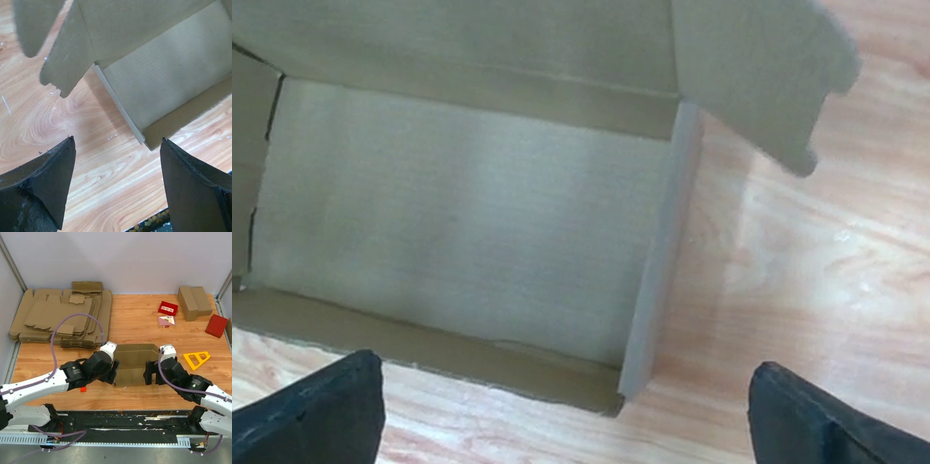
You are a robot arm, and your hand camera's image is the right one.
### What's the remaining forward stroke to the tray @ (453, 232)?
100 millimeters forward.

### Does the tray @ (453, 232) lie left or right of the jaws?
Pretty sure it's left.

